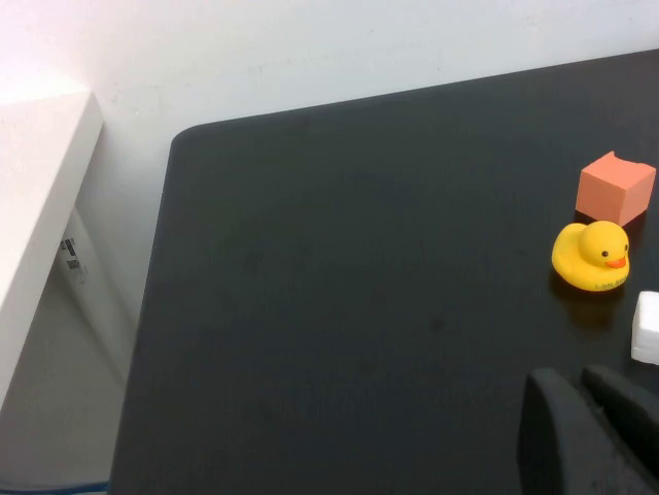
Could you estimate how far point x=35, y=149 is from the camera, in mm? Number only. 584
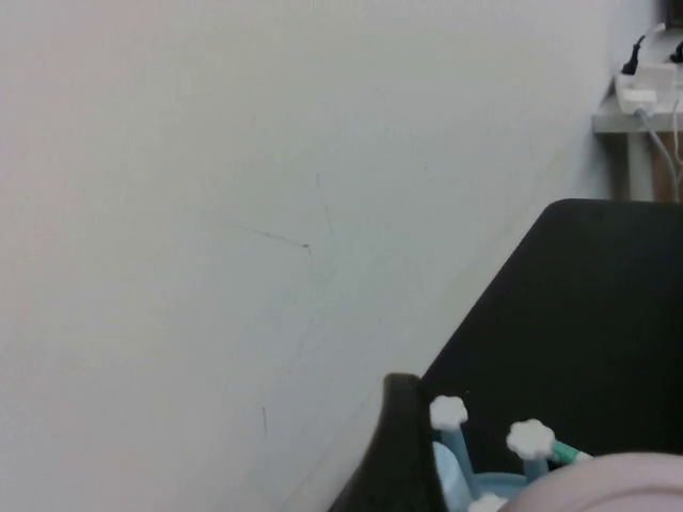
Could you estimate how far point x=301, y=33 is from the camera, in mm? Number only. 461
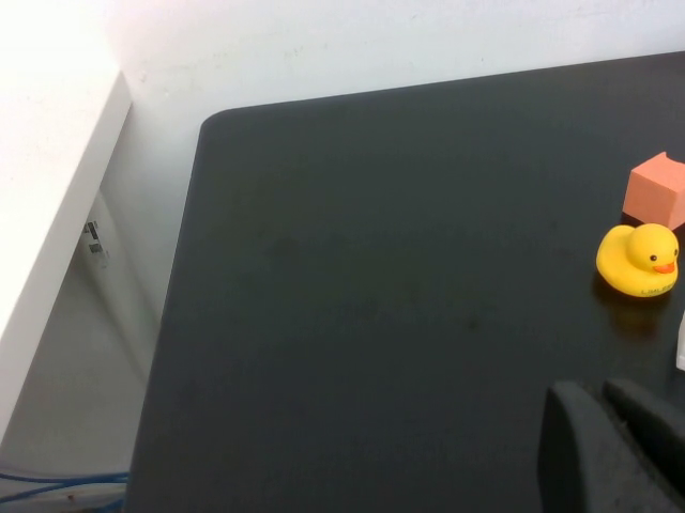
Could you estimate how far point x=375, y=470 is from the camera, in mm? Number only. 334
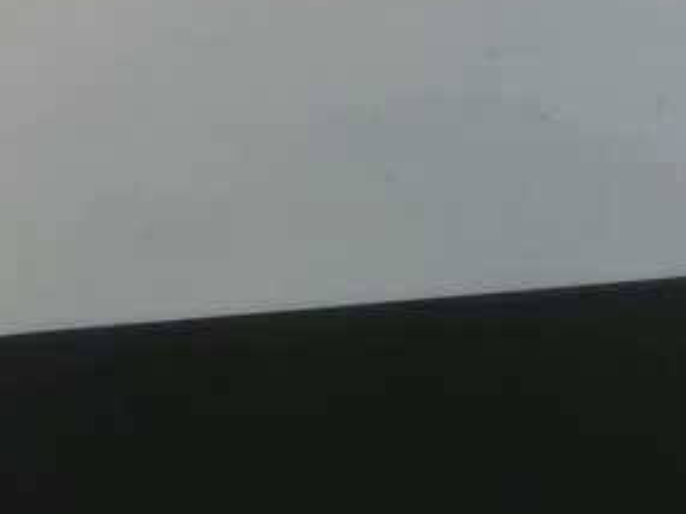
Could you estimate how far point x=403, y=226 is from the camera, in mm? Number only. 717
